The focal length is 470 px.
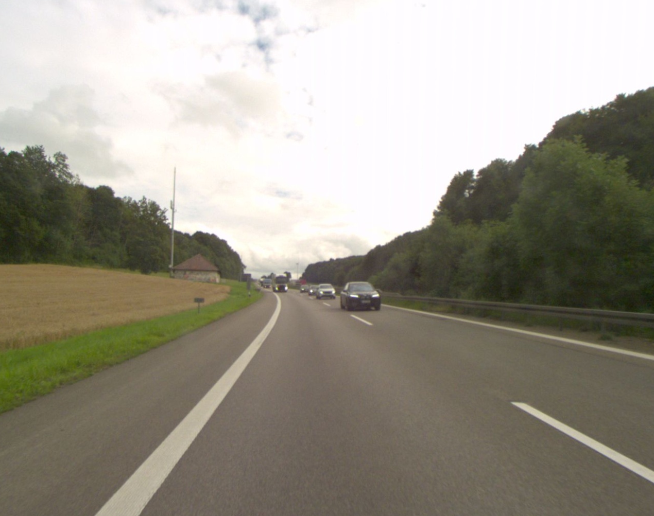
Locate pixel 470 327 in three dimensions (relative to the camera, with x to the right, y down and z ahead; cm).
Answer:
(502, 251, 1675)

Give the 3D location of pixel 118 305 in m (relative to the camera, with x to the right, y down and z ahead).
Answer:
(-16.28, 3.72, 35.33)

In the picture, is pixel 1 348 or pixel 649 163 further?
pixel 649 163

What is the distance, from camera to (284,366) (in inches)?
376

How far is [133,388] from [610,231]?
46.6 ft

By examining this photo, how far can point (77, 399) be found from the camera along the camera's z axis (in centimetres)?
688

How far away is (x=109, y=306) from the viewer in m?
33.1

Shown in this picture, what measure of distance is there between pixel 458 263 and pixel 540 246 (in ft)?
37.3

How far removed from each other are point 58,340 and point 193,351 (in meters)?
9.95

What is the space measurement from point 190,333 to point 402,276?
24960 millimetres

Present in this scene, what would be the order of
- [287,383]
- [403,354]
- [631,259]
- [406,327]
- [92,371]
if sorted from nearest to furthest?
1. [287,383]
2. [92,371]
3. [403,354]
4. [631,259]
5. [406,327]

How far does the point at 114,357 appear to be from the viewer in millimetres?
10195

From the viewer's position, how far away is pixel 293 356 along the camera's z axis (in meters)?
10.9

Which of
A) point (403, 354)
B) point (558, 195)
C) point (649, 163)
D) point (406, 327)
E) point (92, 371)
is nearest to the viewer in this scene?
point (92, 371)

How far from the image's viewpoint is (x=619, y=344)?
12003mm

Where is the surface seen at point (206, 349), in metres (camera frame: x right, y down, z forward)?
(-3.30, 2.49, 12.38)

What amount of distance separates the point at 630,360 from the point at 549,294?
9836 mm

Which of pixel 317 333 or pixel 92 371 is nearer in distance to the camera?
pixel 92 371

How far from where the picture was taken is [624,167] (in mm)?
17132

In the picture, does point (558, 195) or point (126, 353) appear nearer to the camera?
point (126, 353)

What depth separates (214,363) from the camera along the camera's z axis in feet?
32.8

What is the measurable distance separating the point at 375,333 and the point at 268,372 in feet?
23.4

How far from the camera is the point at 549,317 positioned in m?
14.4
